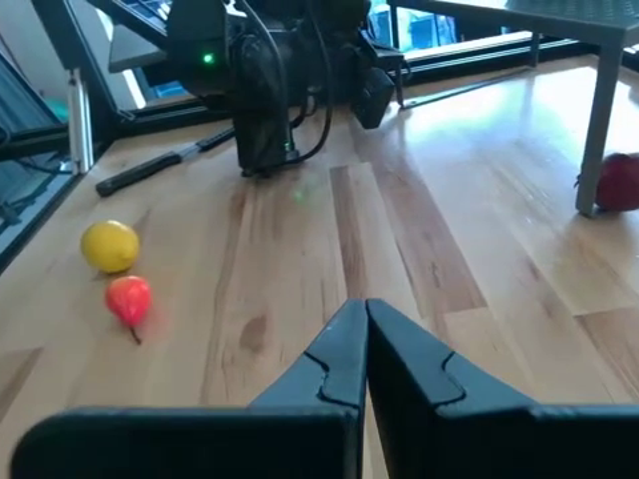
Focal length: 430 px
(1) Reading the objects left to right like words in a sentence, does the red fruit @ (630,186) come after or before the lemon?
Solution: After.
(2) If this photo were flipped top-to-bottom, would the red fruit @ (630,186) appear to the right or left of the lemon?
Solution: Right.
